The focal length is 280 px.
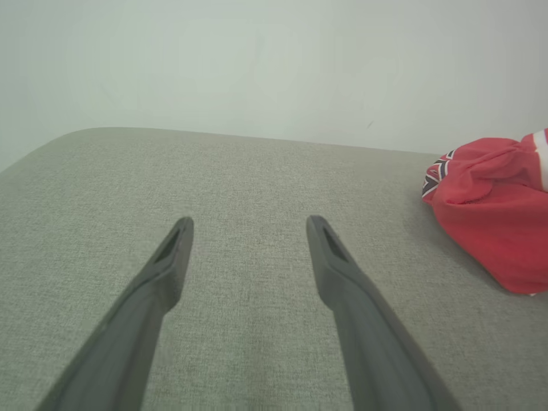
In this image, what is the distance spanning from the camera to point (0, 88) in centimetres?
54.7

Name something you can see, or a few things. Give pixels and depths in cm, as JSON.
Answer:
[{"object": "garment", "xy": [515, 228], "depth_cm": 23.0}]

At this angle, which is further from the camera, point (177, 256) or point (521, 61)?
point (521, 61)

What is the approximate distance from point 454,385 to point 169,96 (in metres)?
0.642

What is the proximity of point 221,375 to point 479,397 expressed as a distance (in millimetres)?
160

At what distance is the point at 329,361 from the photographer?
0.572 ft

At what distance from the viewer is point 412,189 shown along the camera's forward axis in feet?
1.150

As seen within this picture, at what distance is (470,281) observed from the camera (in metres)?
0.240

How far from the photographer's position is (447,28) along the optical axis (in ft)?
1.858

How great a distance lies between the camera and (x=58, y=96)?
56.8 cm

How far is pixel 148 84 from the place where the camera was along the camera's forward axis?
573 mm

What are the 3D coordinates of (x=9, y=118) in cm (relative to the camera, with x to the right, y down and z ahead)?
(-62.0, -20.7, 58.0)

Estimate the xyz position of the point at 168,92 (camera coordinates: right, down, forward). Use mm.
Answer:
(-228, -246, 584)

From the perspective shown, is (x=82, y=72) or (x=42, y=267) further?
(x=82, y=72)

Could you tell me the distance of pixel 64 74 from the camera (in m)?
0.548

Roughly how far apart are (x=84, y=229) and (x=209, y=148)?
0.212 meters

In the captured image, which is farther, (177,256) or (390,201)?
(390,201)

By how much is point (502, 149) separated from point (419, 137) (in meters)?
0.473
